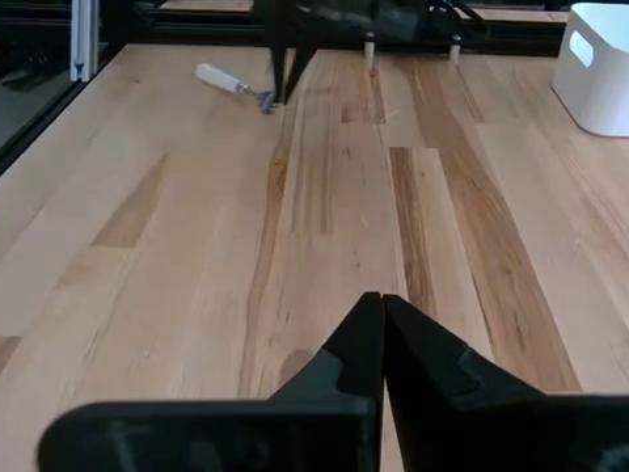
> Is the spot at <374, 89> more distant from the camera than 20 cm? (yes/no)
Yes
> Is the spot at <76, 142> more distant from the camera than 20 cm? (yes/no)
Yes
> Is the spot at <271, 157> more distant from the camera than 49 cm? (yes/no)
No
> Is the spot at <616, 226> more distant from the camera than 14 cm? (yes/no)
Yes
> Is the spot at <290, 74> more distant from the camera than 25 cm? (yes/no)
Yes
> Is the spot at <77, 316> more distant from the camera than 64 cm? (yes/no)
No
